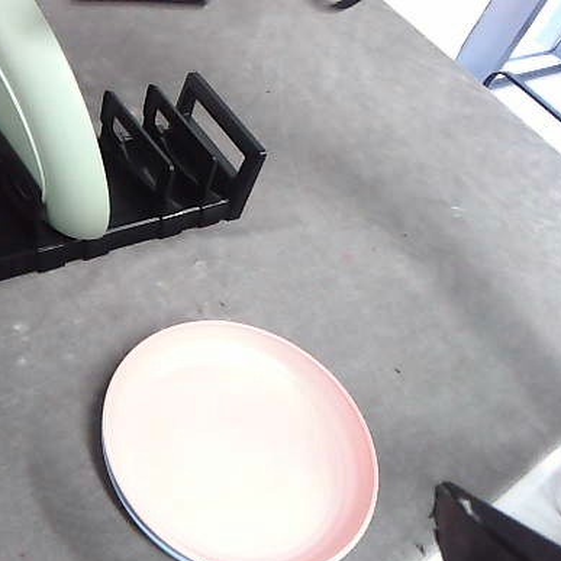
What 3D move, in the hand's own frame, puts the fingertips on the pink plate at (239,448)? right: 2.3 cm, down: 16.8 cm, forward: 32.4 cm
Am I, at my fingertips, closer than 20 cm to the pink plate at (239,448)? no
